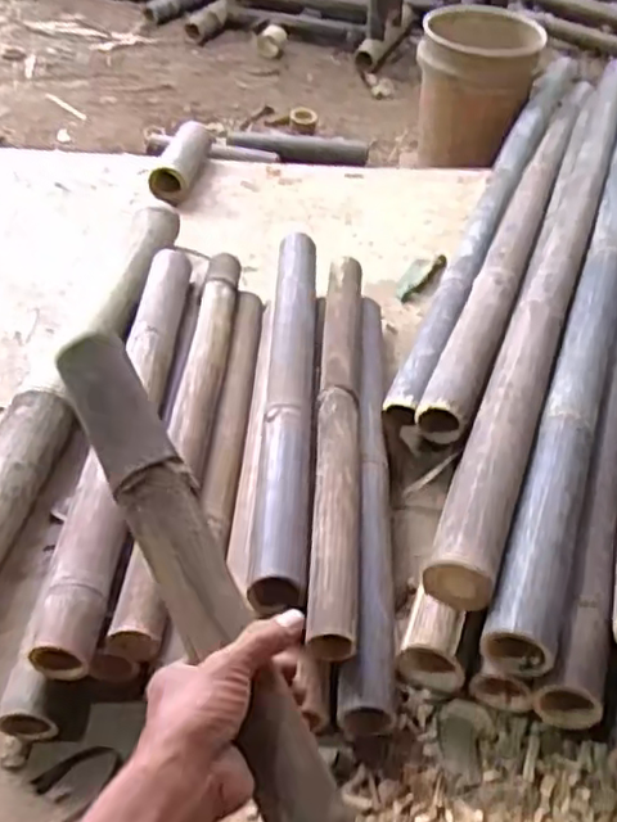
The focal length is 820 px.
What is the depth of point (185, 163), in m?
1.568
